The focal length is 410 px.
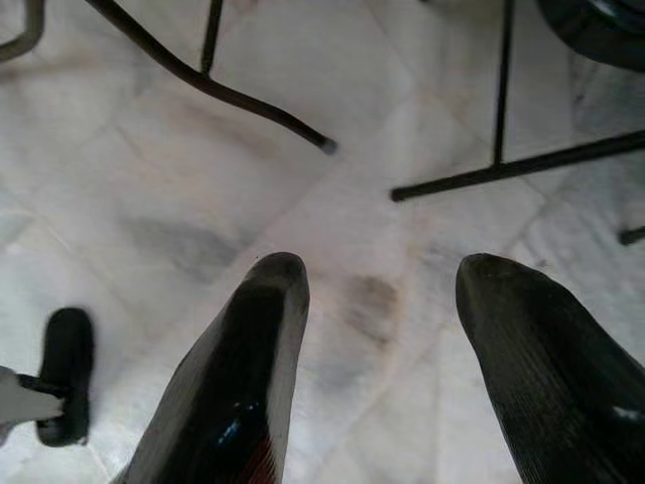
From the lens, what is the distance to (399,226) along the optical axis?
2.288 ft

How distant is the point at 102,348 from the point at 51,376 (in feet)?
0.242

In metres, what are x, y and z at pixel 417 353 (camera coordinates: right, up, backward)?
(0.155, -0.190, -0.668)

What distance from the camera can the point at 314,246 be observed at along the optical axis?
26.79 inches

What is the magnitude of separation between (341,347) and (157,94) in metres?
0.533

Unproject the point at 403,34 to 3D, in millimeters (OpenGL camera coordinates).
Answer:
(164, 411, -827)

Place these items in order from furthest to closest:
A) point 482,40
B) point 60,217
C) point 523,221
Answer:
point 482,40 > point 523,221 > point 60,217

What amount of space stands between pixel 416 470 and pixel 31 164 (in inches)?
31.38

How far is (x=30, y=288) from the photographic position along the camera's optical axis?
643mm

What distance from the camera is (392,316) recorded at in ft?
2.211

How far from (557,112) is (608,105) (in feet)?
0.386

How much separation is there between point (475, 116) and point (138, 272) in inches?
26.51

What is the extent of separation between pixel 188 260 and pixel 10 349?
301mm

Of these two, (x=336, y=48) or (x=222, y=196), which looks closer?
(x=222, y=196)

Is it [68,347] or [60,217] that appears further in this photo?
[60,217]

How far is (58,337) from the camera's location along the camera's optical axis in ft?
1.982

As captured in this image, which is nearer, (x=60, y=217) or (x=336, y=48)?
(x=60, y=217)

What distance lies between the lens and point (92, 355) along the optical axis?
0.632m

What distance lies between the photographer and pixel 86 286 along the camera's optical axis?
2.123 ft

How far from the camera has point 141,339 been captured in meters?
0.639

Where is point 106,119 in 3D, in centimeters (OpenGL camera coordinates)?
(-36.9, 20.0, -69.3)

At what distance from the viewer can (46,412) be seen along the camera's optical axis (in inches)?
21.20

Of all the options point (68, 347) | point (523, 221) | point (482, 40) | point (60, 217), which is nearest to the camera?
point (68, 347)
